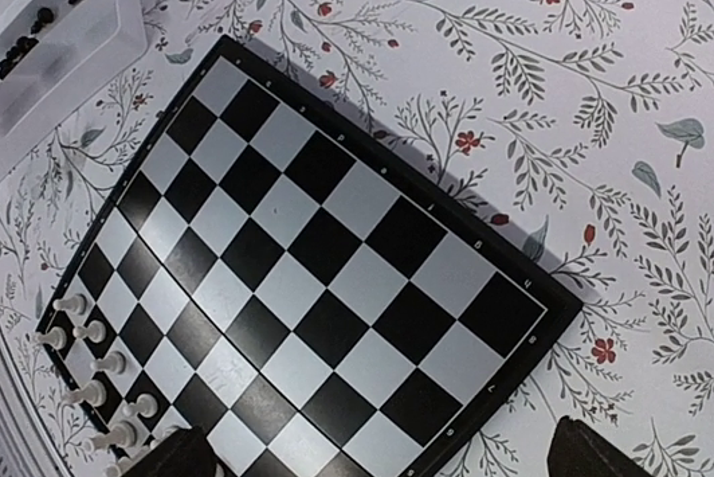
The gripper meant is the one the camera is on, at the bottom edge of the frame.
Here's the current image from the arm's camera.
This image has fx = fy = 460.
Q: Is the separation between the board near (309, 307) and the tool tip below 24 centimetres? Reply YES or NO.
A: YES.
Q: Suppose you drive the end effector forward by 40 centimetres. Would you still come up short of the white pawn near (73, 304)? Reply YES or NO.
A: NO.
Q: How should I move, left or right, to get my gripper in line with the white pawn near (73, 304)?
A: Left.
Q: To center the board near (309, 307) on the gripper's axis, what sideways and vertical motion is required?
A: Left: 35 millimetres, down: 59 millimetres.
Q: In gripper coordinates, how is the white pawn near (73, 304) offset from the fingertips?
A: Left: 217 millimetres, down: 86 millimetres, forward: 164 millimetres.
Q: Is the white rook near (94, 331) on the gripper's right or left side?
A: Left.
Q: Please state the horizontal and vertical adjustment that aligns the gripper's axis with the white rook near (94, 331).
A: Left: 193 millimetres, down: 97 millimetres.
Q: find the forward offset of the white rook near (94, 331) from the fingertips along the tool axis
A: 150 millimetres.
